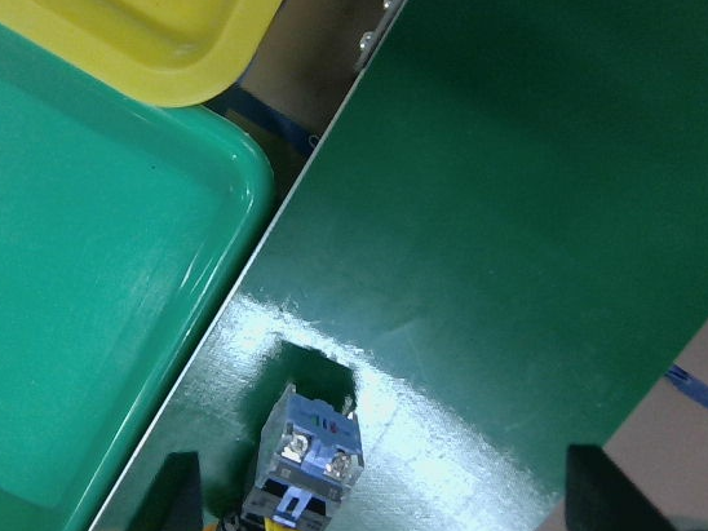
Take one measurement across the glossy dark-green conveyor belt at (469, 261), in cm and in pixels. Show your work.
Actual size ≈ 14.7 cm
Endpoints: (310, 165), (659, 375)
Apparent size = √((659 − 310)² + (375 − 165)²) = 407 px
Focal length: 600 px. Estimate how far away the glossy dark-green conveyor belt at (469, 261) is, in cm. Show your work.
Distance = focal length × actual size / apparent size = 600 × 14.7 / 407 = 21.7 cm
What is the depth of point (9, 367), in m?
0.295
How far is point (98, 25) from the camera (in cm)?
23.6
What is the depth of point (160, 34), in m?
0.252
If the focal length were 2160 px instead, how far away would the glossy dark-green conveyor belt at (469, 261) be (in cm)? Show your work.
Distance = focal length × actual size / apparent size = 2160 × 14.7 / 407 = 78.0 cm
